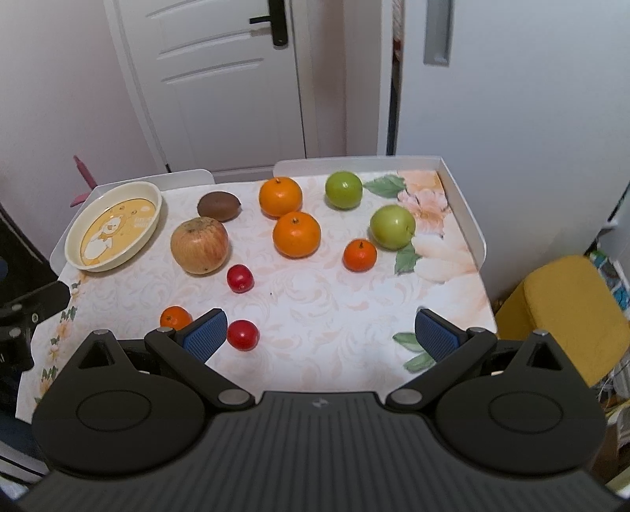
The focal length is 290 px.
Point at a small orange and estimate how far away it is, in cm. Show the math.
Pixel: (296, 232)
Opposite edges: (272, 234), (320, 234)
Size in the image = 320 - 272 = 48 px
Real size ≈ 5.7 cm
Distance = focal length * real size / size in the image = 290 * 5.7 / 48 = 34.4 cm
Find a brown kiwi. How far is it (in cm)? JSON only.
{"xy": [221, 206], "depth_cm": 39.5}
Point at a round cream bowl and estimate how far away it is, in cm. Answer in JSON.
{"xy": [147, 191], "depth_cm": 44.4}
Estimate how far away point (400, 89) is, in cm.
41.7
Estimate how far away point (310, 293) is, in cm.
32.6
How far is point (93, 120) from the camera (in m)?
0.84
